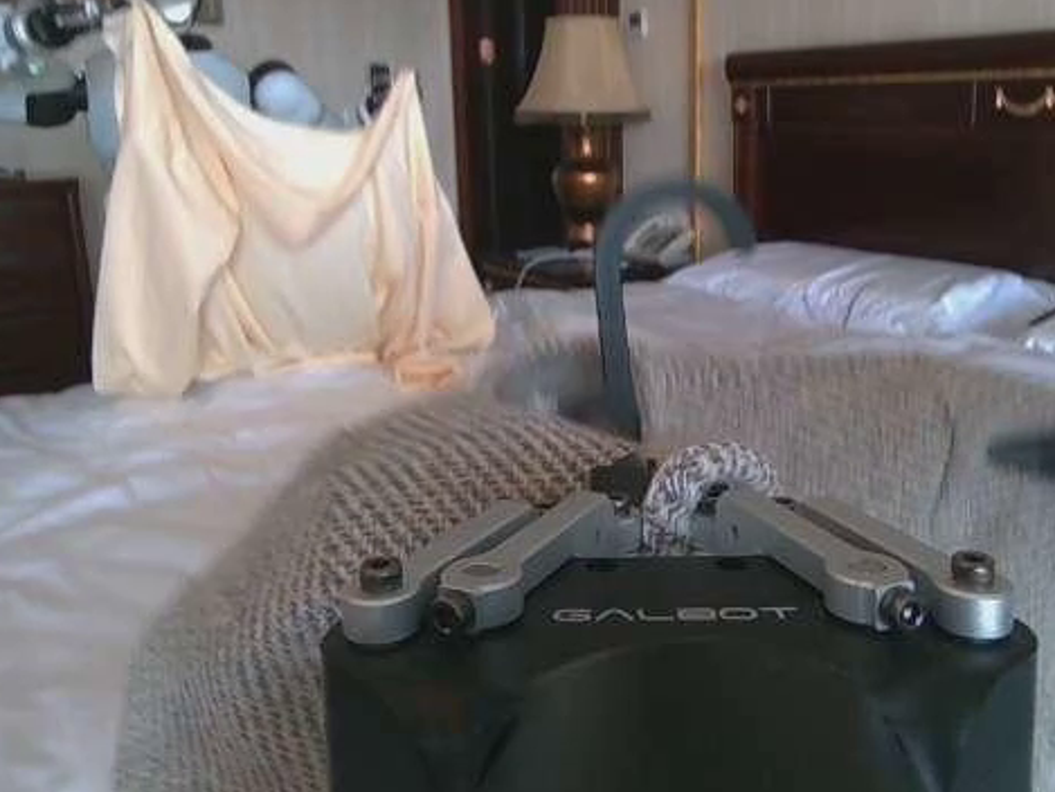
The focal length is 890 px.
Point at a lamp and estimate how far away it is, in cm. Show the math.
Pixel: (583, 91)
Opposite edges: (555, 190), (615, 18)
Size in the image = sqrt((615 - 555)^2 + (190 - 18)^2) = 182 px
Physical size ≈ 56.7 cm
Depth = focal length * physical size / size in the image = 890 * 56.7 / 182 = 277.3 cm
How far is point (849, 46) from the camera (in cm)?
221.8
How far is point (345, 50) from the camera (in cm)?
363.2
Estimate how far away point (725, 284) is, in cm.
211.0
